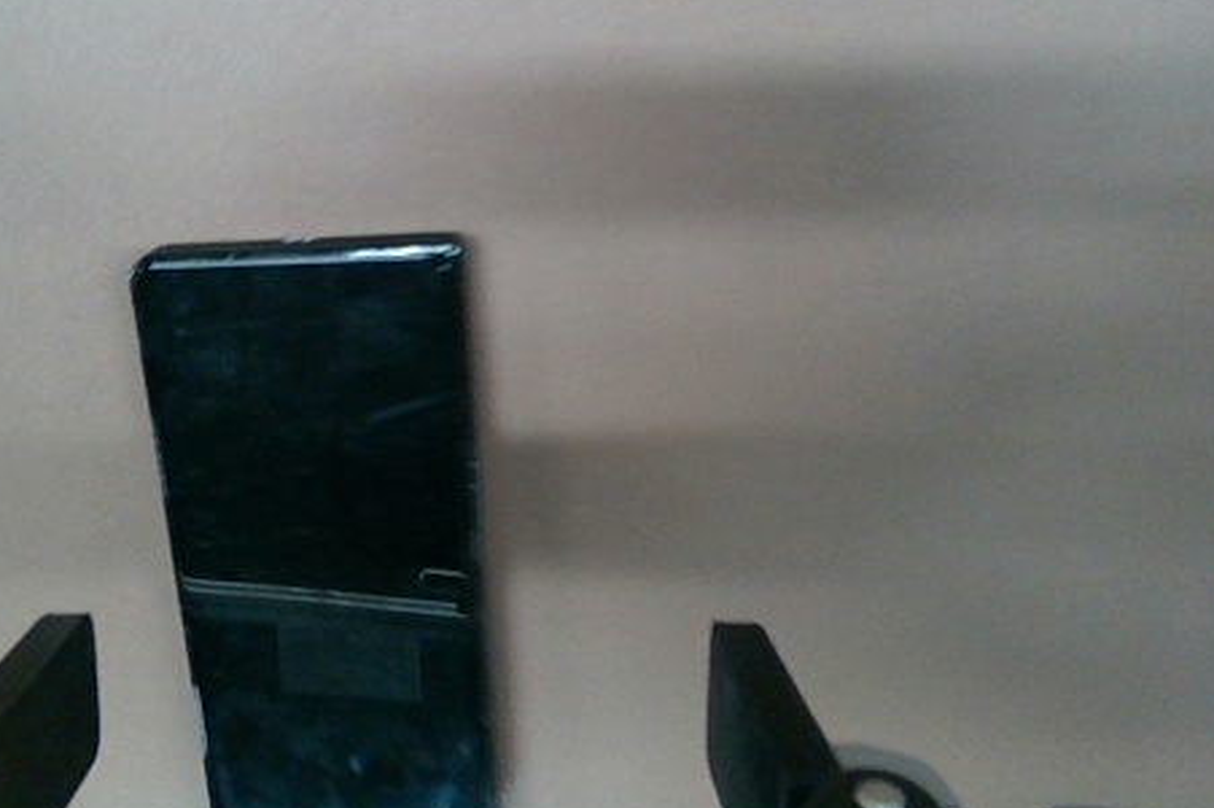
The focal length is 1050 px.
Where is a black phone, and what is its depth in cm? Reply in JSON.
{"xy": [308, 383], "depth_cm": 22.6}
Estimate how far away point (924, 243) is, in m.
0.215
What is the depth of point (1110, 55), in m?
0.202
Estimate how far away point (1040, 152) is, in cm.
20.8
